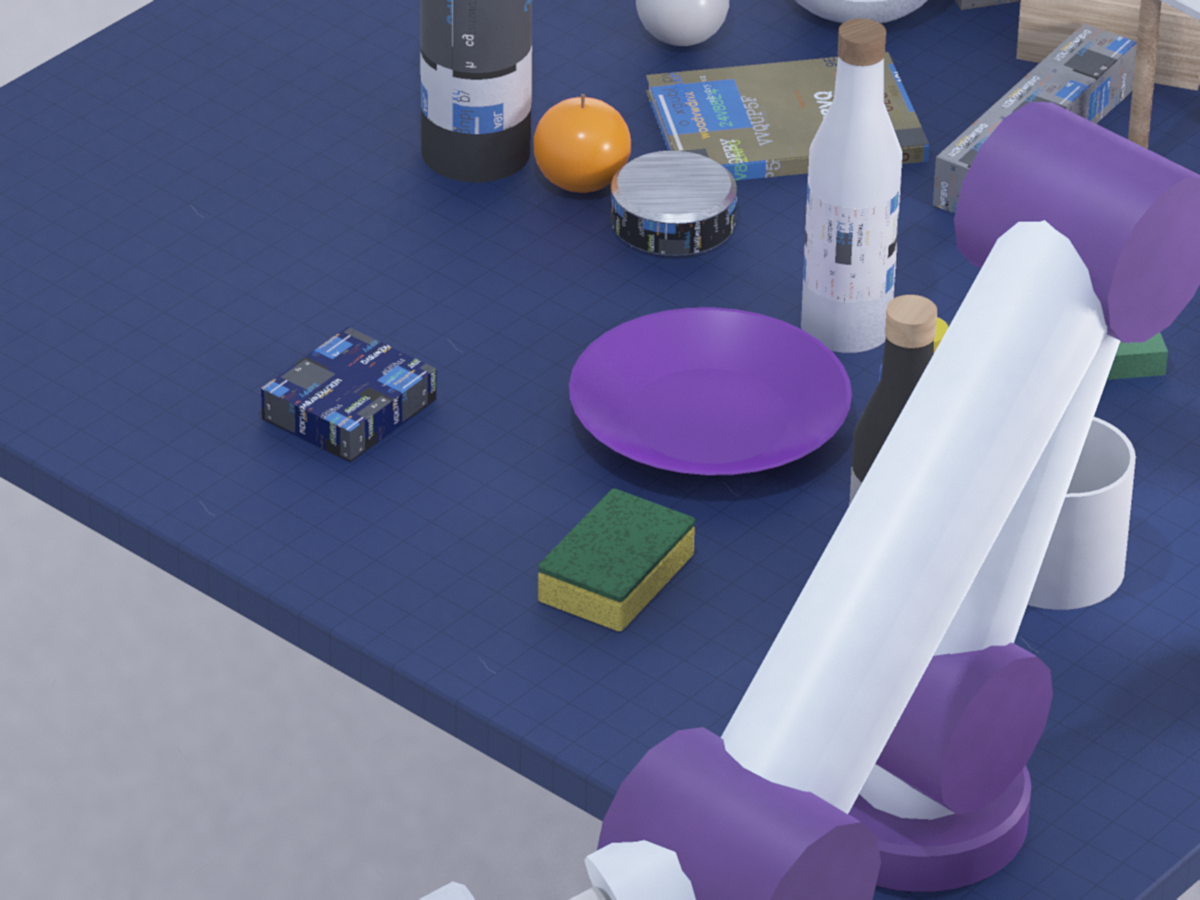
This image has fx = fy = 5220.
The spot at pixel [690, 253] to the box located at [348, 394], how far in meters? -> Approximately 0.30m.
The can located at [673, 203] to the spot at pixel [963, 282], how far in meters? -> Approximately 0.20m.
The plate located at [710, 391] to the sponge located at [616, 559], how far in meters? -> Approximately 0.22m.
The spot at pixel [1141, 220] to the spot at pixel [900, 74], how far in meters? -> Approximately 0.88m.
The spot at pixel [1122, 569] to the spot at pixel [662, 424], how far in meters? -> Approximately 0.32m.
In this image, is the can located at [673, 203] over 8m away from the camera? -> Nope.
